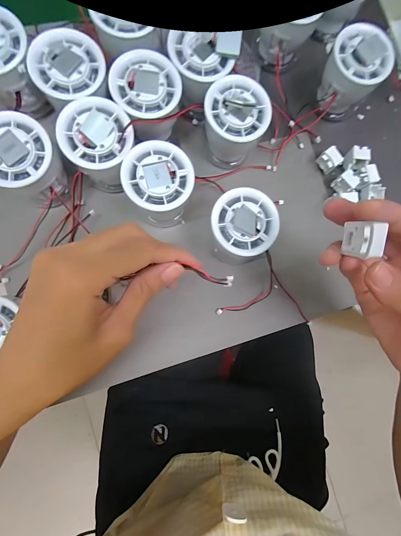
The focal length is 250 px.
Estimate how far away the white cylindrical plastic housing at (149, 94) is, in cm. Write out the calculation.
Edges: (143, 49), (143, 141)
Physical size ≈ 8.4 cm
Size in pixels = 141 - 49 = 92 px
Depth = focal length * physical size / size in pixels = 250 * 8.4 / 92 = 22.8 cm
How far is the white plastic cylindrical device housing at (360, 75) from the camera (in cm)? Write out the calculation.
Edges: (316, 99), (388, 36)
Physical size ≈ 9.8 cm
Size in pixels = sqrt((388 - 316)^2 + (99 - 36)^2) = 96 px
Depth = focal length * physical size / size in pixels = 250 * 9.8 / 96 = 25.5 cm
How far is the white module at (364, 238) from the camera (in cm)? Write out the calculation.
Edges: (342, 240), (386, 240)
Physical size ≈ 2.6 cm
Size in pixels = 386 - 342 = 44 px
Depth = focal length * physical size / size in pixels = 250 * 2.6 / 44 = 14.8 cm
